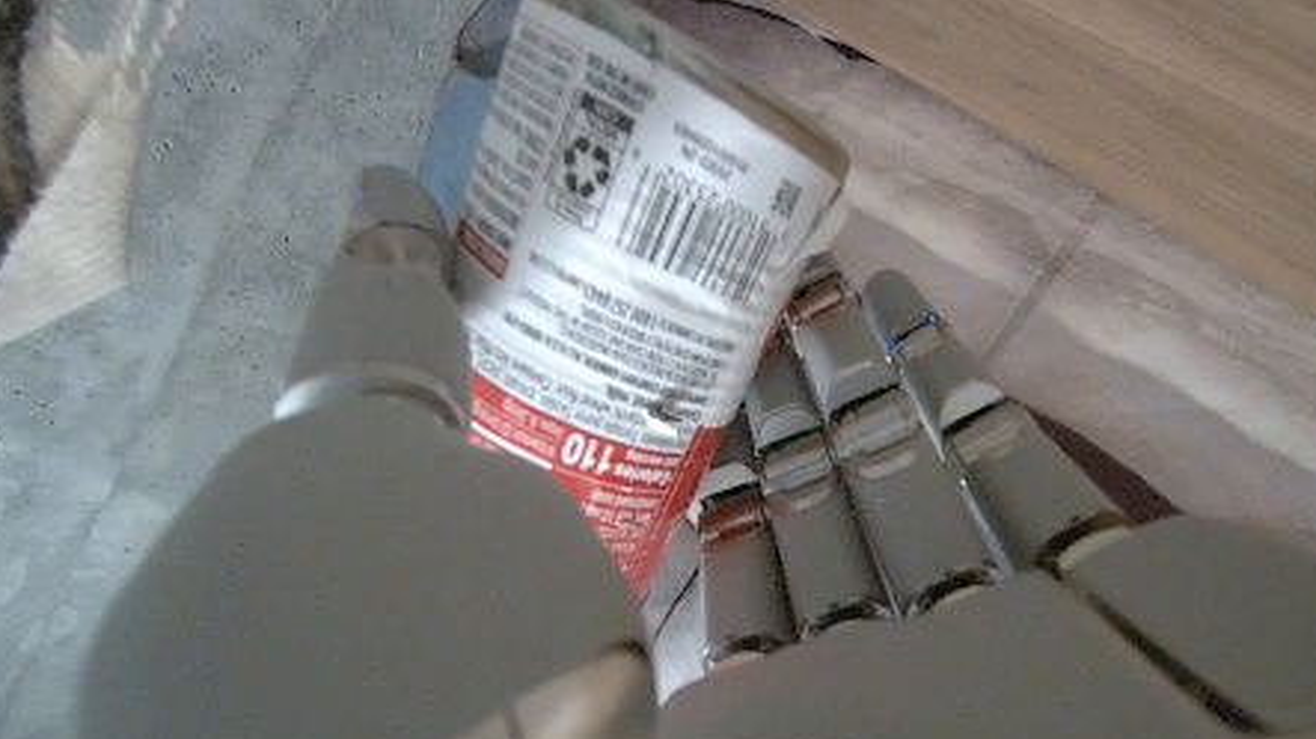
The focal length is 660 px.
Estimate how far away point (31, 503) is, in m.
0.748
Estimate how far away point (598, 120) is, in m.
0.090
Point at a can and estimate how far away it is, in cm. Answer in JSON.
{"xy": [631, 232], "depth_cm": 9.4}
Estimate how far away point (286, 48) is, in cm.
65.0
